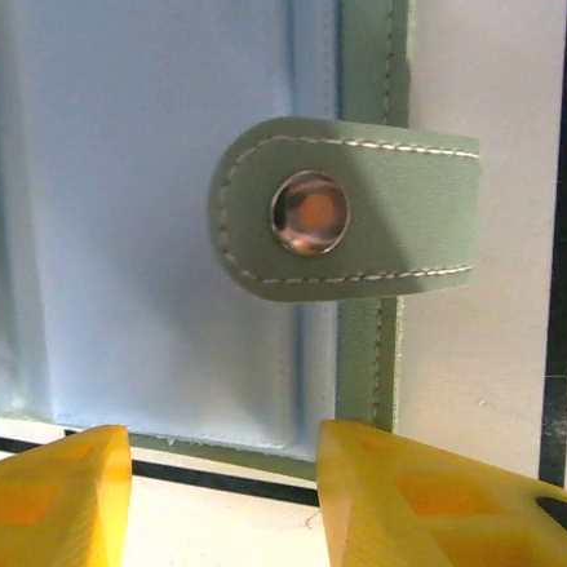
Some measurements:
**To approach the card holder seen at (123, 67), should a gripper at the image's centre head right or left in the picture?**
left

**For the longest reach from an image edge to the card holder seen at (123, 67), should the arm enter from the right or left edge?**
right

